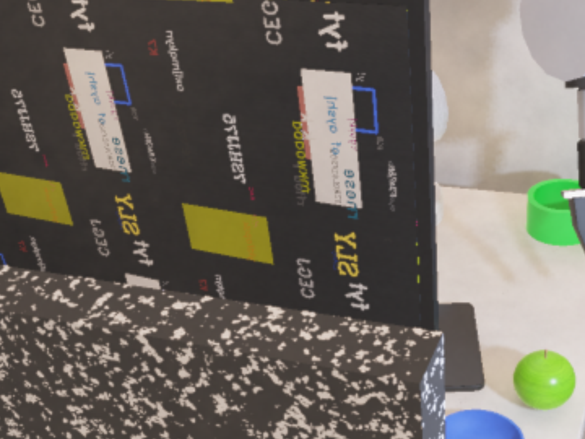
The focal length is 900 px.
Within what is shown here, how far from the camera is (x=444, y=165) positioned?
1.366 m

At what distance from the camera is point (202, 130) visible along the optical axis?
571 mm

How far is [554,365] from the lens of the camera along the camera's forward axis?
862mm

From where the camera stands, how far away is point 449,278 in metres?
1.110

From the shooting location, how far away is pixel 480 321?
3.372 feet

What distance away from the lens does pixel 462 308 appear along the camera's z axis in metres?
1.040

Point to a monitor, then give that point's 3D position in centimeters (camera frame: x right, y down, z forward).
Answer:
(114,122), at (-11.6, -6.2, 60.4)

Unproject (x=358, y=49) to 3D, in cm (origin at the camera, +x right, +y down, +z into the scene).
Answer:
(3.5, -8.9, 49.0)

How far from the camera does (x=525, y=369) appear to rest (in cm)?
87.0

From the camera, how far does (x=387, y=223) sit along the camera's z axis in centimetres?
53.7

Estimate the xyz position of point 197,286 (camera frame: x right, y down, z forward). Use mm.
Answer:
(-68, 49, 646)
